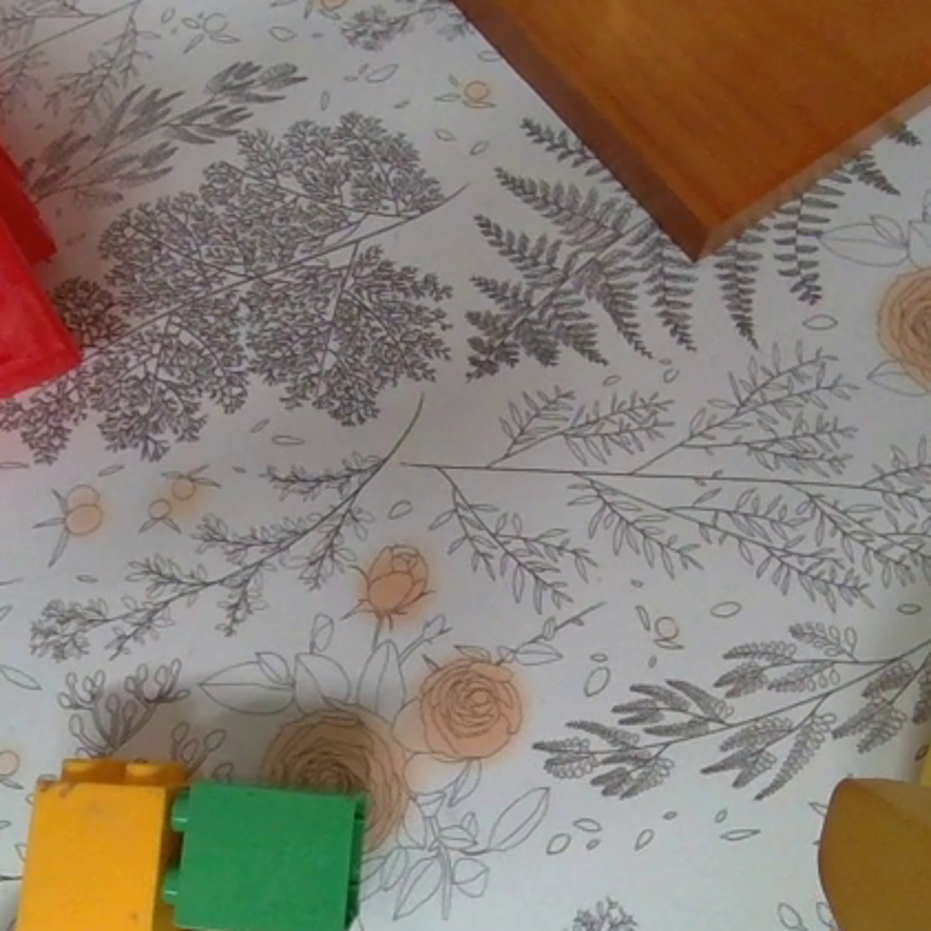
Q: Placing cropped thumbnails of the green lego located at [273, 856] and the orange-yellow brick located at [100, 852] side by side in their original left-to-right order, which would be at the right end, the green lego located at [273, 856] or the orange-yellow brick located at [100, 852]?
A: the green lego
Q: If you reflected this image in a mirror held along its side edge, would the reflection show the orange-yellow brick located at [100, 852] to the right or left of the green lego located at [273, 856]?
A: right
